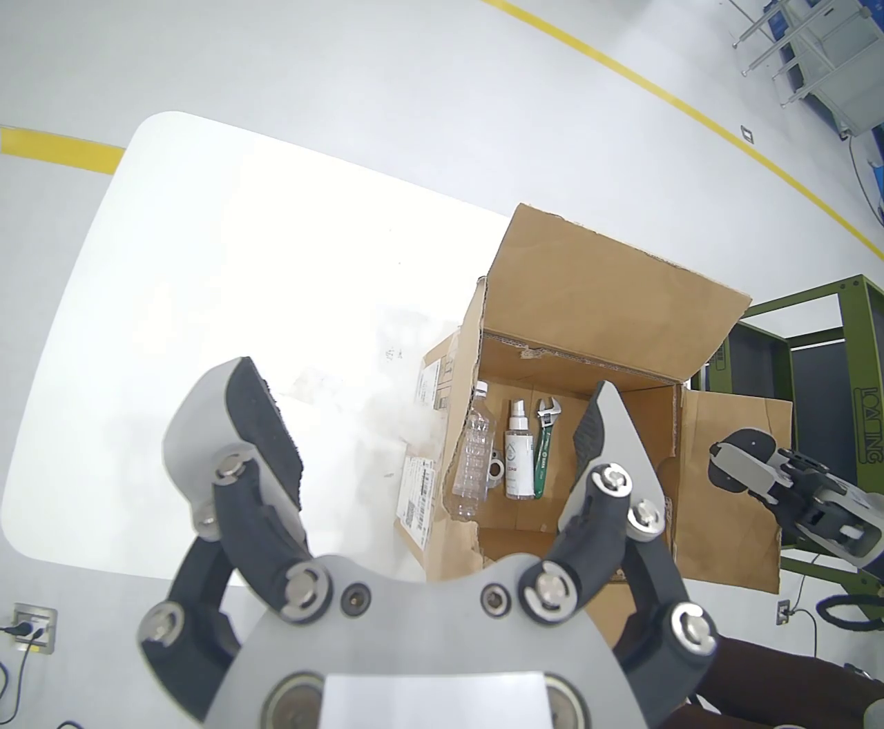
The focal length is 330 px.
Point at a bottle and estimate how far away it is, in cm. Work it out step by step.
Position in the image: (516, 441)
Edge pixels: (518, 400), (519, 499)
Apparent span = sqrt((519 - 518)^2 + (499 - 400)^2) = 99 px
Actual span: about 13.7 cm
Depth = focal length * actual span / apparent span = 330 * 13.7 / 99 = 45.7 cm
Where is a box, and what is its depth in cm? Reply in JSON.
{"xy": [569, 310], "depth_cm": 33.2}
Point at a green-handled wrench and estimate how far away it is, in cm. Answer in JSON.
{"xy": [548, 416], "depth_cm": 51.4}
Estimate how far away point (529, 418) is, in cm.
51.1
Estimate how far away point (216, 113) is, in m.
1.04
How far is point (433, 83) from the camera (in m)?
1.31
